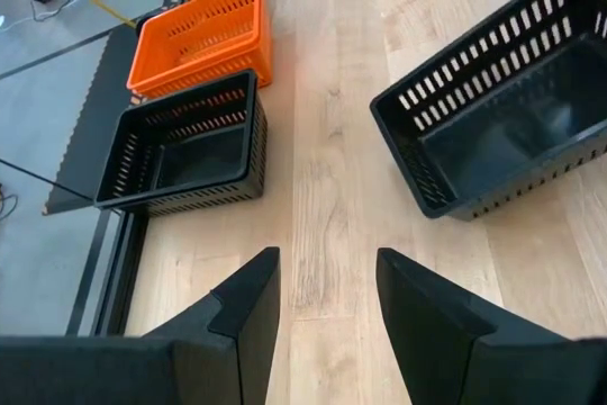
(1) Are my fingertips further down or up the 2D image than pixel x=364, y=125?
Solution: Down.
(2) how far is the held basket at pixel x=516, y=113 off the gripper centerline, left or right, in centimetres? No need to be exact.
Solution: Right 16 centimetres.
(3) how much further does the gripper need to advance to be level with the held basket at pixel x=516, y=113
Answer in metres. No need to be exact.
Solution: Around 0.19 metres.
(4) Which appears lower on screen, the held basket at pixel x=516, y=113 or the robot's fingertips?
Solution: The robot's fingertips.
